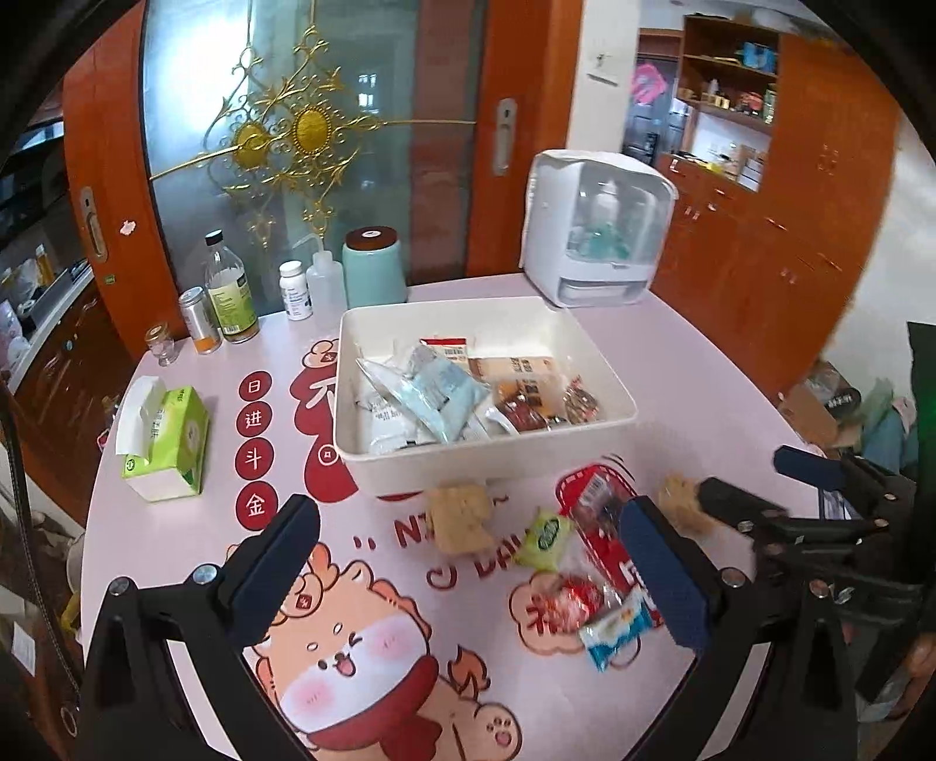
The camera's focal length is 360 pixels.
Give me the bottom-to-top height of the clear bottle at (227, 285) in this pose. 192 mm
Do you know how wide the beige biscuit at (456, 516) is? 61 mm
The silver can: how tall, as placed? 111 mm
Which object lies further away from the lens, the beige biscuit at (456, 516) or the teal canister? The teal canister
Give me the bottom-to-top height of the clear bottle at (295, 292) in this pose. 101 mm
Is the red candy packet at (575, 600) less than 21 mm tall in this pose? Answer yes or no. No
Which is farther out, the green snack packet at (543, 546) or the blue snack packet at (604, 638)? The green snack packet
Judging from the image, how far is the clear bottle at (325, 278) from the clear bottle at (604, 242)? 497 mm
